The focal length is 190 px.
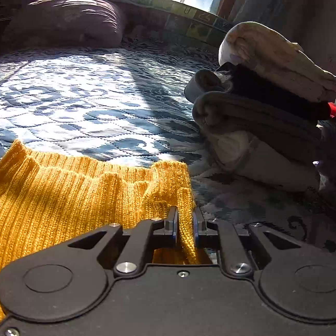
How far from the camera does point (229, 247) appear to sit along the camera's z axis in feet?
0.237

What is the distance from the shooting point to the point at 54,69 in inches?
16.81

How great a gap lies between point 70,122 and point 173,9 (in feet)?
4.500

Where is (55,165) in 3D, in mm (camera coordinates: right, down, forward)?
(-116, -2, 175)

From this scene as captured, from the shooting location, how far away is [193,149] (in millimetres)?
282

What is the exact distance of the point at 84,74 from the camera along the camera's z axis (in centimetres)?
43.1

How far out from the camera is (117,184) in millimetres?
167

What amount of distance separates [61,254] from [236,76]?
0.905 ft

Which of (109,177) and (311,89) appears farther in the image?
(311,89)

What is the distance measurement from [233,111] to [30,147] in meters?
0.261

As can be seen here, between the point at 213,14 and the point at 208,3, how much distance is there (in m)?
0.120

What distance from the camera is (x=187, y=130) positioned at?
0.321m

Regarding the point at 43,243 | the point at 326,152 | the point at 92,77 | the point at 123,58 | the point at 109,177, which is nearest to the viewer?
the point at 43,243

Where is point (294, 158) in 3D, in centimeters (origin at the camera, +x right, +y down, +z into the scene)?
(19.6, -1.5, 25.5)

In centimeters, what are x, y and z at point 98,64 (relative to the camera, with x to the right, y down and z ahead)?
(-23.9, -34.1, 54.5)

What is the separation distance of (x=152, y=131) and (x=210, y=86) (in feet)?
0.348

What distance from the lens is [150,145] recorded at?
0.257 metres

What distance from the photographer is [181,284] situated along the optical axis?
54mm

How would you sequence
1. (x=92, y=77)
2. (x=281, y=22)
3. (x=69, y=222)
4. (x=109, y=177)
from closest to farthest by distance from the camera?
(x=69, y=222) < (x=109, y=177) < (x=92, y=77) < (x=281, y=22)

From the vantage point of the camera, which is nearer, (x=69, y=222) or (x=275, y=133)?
(x=69, y=222)

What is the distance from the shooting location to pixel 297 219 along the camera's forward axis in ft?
0.723

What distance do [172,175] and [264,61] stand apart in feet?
0.725

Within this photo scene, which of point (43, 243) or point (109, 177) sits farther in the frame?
point (109, 177)
